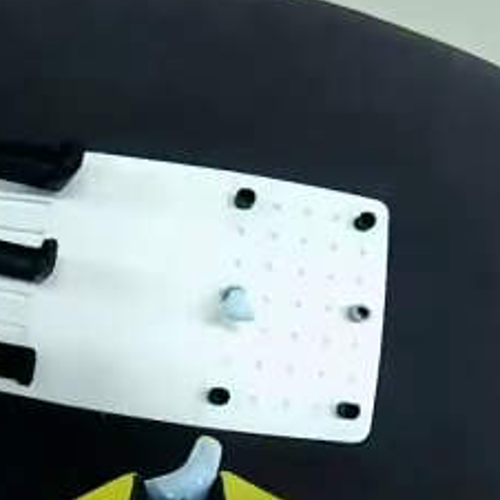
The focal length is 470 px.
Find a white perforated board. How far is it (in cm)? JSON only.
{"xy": [127, 330], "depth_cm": 27.3}
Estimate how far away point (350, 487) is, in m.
0.27
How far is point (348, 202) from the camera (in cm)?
29.0
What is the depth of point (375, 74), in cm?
31.1
